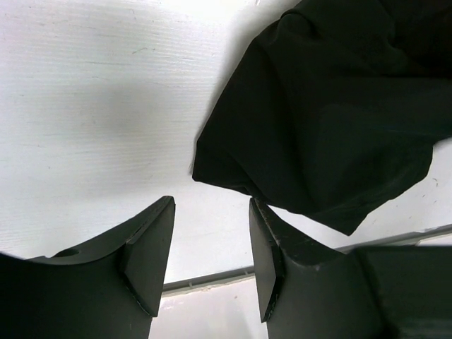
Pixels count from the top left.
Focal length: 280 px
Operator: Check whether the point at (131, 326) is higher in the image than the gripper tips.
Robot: no
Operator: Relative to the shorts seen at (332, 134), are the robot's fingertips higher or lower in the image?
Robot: lower
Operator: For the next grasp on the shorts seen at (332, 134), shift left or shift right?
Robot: right
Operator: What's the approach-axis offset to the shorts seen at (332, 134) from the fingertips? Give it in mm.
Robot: 78
